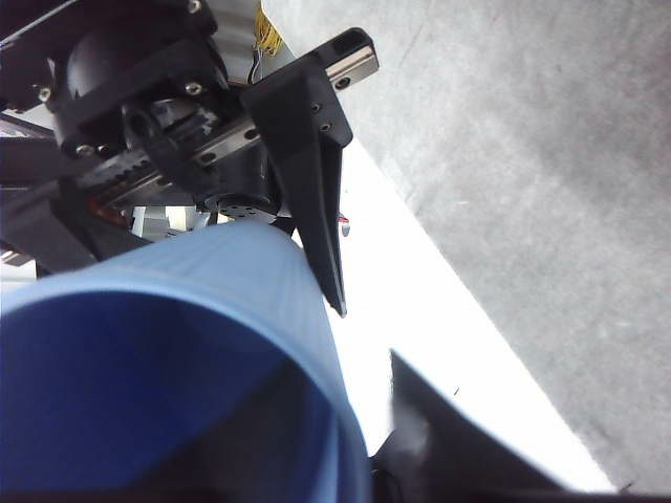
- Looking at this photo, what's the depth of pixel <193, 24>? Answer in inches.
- 6.7 inches.
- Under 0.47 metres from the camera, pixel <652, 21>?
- yes
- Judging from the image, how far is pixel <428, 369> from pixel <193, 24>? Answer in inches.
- About 11.1 inches, straight-line.
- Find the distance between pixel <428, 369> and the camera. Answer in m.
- 0.362 metres from the camera.
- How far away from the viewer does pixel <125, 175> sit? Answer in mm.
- About 172 millimetres.
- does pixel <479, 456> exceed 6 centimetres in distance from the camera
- yes
